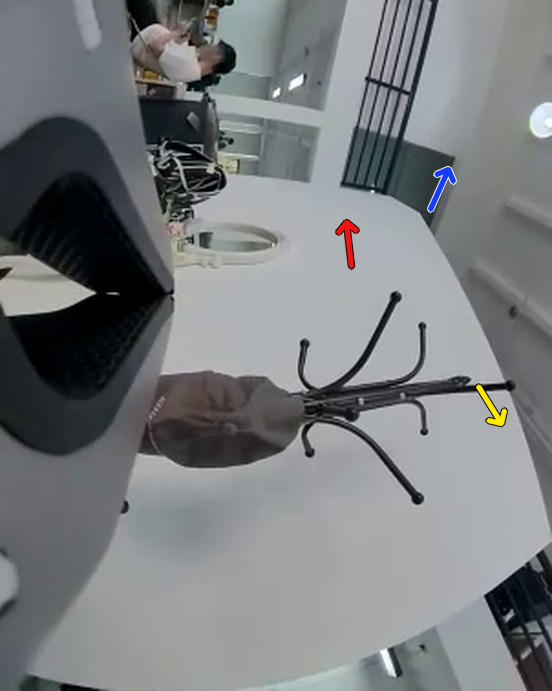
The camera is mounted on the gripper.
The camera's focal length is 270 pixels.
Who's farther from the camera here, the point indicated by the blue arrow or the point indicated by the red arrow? point indicated by the blue arrow
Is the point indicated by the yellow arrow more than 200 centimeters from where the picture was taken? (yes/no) No.
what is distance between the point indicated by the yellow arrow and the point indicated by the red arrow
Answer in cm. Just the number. 206
